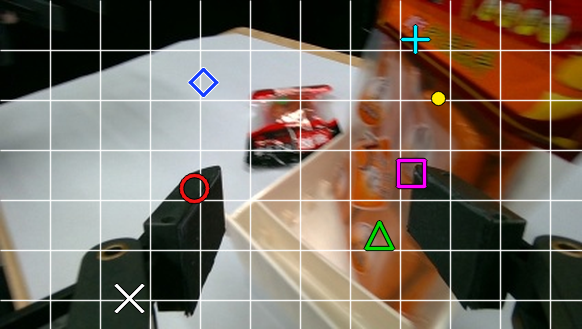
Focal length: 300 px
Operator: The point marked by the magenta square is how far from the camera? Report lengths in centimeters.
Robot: 16.6 centimeters
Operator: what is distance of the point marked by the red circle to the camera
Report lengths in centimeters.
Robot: 8.3 centimeters
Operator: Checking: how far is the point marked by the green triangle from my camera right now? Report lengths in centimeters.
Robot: 19.1 centimeters
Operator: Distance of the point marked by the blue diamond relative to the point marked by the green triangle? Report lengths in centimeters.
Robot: 42.8 centimeters
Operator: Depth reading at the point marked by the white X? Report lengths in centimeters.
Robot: 5.1 centimeters
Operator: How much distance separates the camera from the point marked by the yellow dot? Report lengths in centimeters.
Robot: 14.9 centimeters
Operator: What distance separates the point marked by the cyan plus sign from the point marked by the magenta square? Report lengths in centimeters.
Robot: 8.1 centimeters
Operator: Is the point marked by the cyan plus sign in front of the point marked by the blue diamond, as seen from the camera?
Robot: yep
